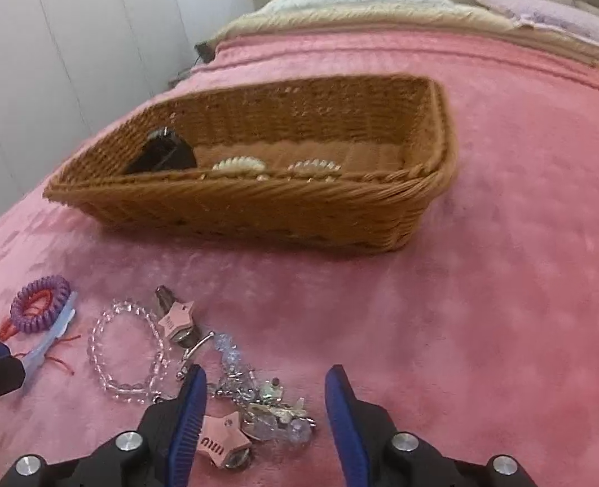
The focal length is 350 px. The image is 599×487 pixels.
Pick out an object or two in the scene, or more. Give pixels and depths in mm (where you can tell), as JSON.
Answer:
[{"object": "wicker basket", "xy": [242, 208]}, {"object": "cream coil tie", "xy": [239, 166]}, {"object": "pink blanket", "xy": [524, 321], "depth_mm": 141}, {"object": "crystal bracelet", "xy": [126, 360]}]

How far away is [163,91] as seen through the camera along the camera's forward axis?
163.6cm

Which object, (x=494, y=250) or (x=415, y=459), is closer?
(x=415, y=459)

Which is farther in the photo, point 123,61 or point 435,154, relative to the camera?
point 123,61

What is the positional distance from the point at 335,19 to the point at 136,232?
3.330ft

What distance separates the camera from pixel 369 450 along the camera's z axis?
2.84 inches

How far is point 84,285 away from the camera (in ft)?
0.68

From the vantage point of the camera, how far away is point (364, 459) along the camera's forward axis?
6.9cm

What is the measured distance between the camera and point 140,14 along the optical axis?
4.471ft

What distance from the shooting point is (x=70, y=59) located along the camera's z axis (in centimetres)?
103.4

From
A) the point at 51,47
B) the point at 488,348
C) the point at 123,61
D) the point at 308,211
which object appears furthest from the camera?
the point at 123,61

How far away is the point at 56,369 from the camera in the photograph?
152 mm

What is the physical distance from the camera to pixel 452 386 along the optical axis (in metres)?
0.12

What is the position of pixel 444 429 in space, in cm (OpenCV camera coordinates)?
(5.7, 6.8, 11.0)

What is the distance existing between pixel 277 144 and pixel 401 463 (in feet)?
0.92

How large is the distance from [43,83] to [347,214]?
1.37 meters

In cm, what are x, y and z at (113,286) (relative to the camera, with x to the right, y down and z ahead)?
(-12.1, 2.5, 20.2)

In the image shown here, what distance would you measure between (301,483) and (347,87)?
283 mm
